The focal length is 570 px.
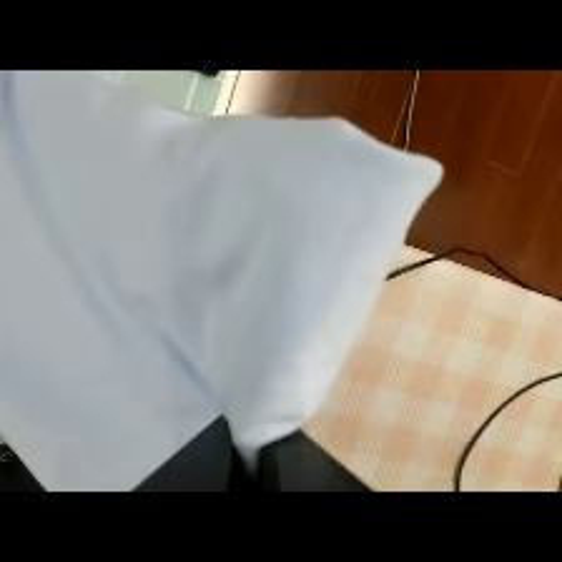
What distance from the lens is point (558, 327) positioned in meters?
0.668
